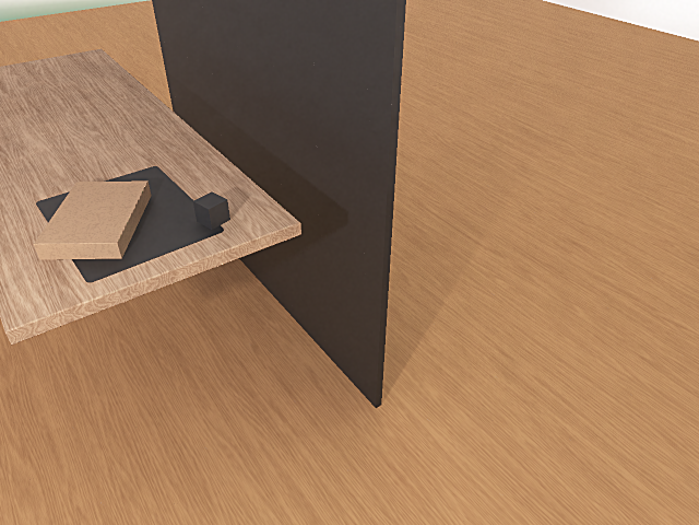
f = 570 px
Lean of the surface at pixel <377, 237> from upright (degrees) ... 0
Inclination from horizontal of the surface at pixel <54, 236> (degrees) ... 0
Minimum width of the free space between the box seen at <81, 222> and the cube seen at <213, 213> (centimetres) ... 10.7
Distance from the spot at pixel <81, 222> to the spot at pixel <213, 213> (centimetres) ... 22.9
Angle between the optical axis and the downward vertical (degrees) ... 52
